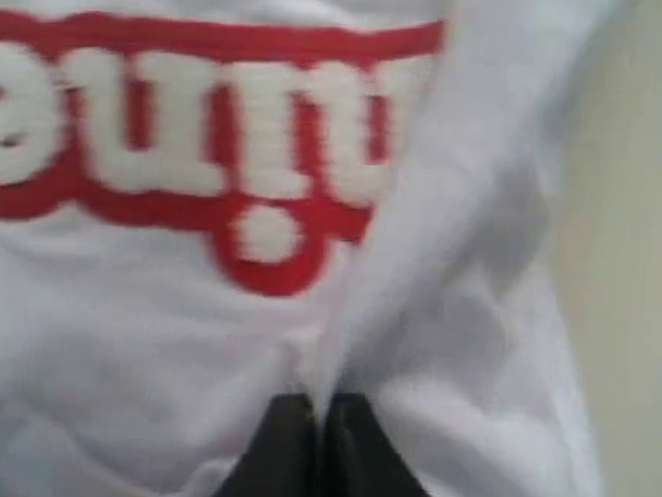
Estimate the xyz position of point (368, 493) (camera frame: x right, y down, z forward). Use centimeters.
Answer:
(0.4, 2.8, 8.5)

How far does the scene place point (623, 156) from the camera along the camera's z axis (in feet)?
0.785

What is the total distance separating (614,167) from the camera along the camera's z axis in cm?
23.9

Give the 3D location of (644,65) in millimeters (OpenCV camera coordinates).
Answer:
(99, -58, 239)

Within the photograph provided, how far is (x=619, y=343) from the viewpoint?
0.785 ft

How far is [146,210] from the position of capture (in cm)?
19.7

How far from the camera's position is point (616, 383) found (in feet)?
0.785

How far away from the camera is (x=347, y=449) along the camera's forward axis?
0.095 m

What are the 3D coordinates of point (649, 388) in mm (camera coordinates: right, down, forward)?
(101, 45, 240)

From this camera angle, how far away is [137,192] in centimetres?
19.7

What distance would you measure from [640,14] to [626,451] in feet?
0.455

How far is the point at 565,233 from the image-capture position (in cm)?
23.8

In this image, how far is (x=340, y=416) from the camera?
0.344 ft

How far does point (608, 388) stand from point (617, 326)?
2.0 centimetres
